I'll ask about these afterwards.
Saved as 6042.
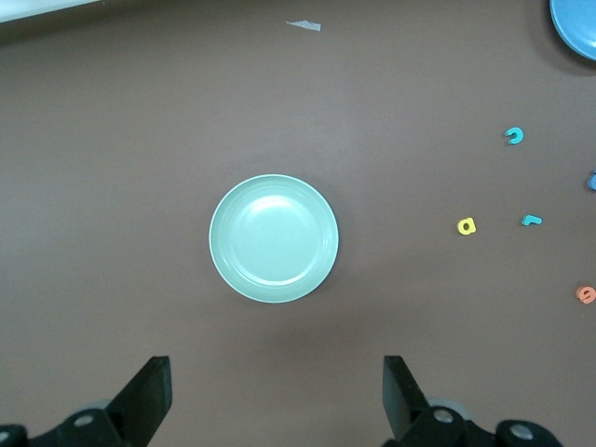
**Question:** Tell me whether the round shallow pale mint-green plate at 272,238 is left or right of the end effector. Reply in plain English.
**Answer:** That's left.

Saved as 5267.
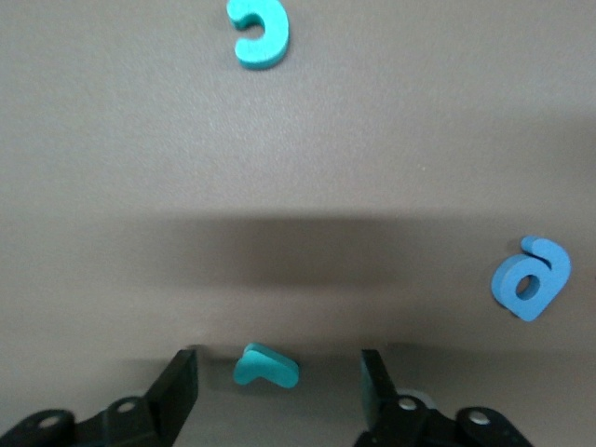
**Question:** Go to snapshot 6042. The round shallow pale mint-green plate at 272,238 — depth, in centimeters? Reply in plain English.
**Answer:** Looks like 56.8 centimeters.

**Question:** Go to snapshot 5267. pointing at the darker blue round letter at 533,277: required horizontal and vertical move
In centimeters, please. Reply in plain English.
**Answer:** Shift 10.8 centimeters right and 4.2 centimeters up.

